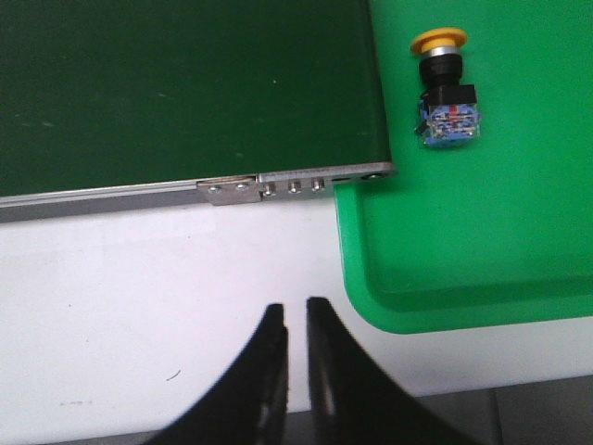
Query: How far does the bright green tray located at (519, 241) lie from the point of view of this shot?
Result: ~31.0cm
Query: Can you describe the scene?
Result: A bright green tray sits on a white surface, with a small black and orange part lying inside it. A dark green panel with a metal edge covers much of the upper left. The blurry dark tips of a gripper show at the bottom.
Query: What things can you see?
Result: I can see a green tray, a small part with an orange top, a dark green panel with a metal edge, and a white surface.
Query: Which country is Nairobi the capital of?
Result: Nairobi is the capital of Kenya.
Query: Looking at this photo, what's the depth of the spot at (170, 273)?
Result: ~29.9cm
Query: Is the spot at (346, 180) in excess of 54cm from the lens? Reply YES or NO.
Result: NO
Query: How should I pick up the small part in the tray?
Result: Grip it gently by the sides of its dark body, and lift it straight up without pressing on the orange top.
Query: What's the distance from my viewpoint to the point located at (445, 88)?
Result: ~29.9cm
